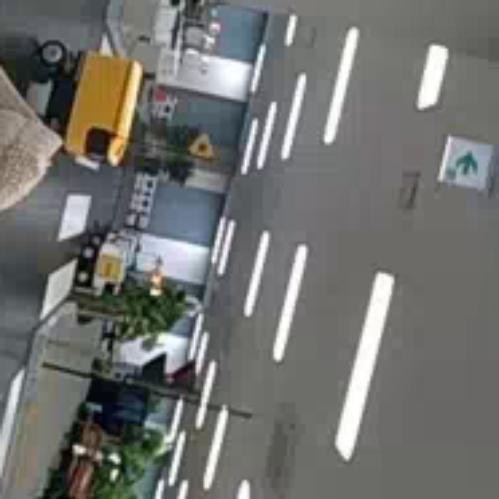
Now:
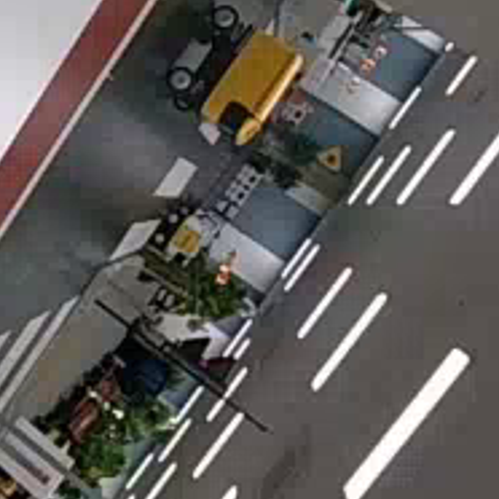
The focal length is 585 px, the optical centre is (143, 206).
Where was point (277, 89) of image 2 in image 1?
[129, 101]
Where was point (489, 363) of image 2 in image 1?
[410, 275]
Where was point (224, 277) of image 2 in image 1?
[157, 288]
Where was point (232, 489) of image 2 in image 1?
[243, 485]
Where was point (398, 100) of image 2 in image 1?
[249, 64]
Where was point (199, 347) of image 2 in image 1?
[159, 365]
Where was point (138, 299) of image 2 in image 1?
[85, 343]
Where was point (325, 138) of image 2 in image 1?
[200, 121]
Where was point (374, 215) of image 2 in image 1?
[268, 176]
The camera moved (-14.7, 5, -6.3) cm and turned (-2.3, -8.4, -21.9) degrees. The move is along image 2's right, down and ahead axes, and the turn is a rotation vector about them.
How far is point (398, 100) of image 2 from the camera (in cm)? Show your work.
In image 1: (249, 64)
Lens distortion: small
Without the rotation = (249, 64) rotated by (2.3, 8.4, 21.9) degrees = (393, 102)
Parallax in x = 393 - 398 = -5 px, too small to triangulate
Estimated depth ≈ 1309.7 cm
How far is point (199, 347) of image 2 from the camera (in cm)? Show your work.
In image 1: (159, 365)
Lens distortion: small
Without the rotation = (159, 365) rotated by (2.3, 8.4, 21.9) degrees = (187, 352)
Parallax in x = 187 - 199 = -12 px
Pixels from centre = 187 - 143 = 44 px
Depth = (focal length × move right - pixels from centre × move ahead) / parallax = (585 × (-14.7) - 44 × (-6.3)) / (-12) = (-8599.5 - (-277.2)) / (-12) = -8322.3 / (-12) = 693.5 cm
